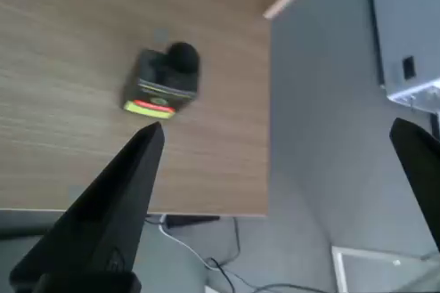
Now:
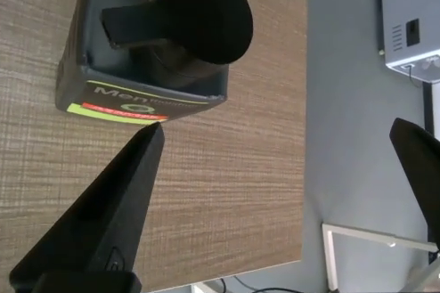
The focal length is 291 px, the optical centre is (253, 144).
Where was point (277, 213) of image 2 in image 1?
[252, 186]
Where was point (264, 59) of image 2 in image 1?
[242, 90]
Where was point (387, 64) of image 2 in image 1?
[389, 97]
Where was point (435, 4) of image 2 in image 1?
[426, 42]
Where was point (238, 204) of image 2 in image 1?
[225, 177]
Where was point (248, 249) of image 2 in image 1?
[231, 206]
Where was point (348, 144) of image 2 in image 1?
[354, 171]
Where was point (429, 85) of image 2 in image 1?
[435, 115]
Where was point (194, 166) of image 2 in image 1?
[197, 151]
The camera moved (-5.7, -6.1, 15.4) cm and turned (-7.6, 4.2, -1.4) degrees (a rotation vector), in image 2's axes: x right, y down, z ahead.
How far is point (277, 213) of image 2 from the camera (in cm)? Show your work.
In image 1: (252, 186)
Lens distortion: small
Without the rotation = (252, 186) rotated by (7.6, -4.2, 1.4) degrees = (230, 147)
Disparity in y = 147 - 213 = -66 px
Pixels from centre = 147 - 144 = 3 px
Depth = (focal length * move down - pixels from centre * move ahead) / disparity = (291 * (-6.1) - 3 * 15.4) / (-66) = (-1775.1 - 46.2) / (-66) = -1821.3 / (-66) = 27.6 cm
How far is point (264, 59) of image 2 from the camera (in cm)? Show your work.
In image 1: (242, 90)
Lens distortion: small
Without the rotation = (242, 90) rotated by (7.6, -4.2, 1.4) degrees = (222, 48)
Disparity in x = 222 - 264 = -42 px
Pixels from centre = 222 - 253 = -31 px
Depth = (focal length * move right - pixels from centre * move ahead) / disparity = (291 * (-5.7) - (-31) * 15.4) / (-42) = (-1658.7 - (-477.4)) / (-42) = -1181.3 / (-42) = 28.1 cm
